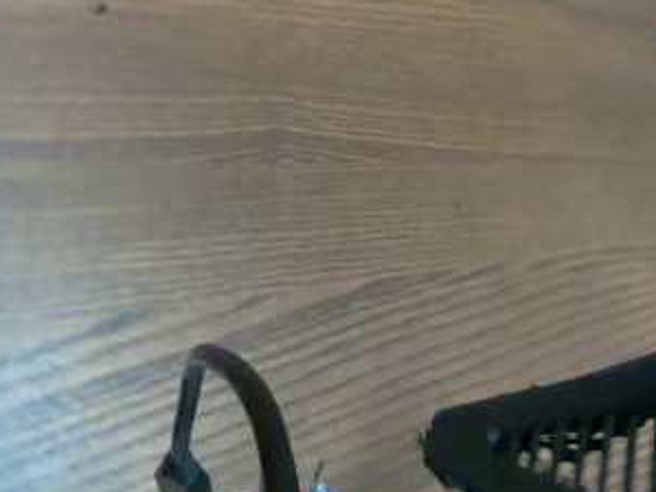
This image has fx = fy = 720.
The range from the camera to the point at 347,334 is 394 mm.
The point at 288,62 is at a depth of 463 mm.
Of the pair the point at 635,291 and the point at 53,389, the one farther out is the point at 635,291.
In this image, the depth of the point at 49,216 is roughly 327 mm.
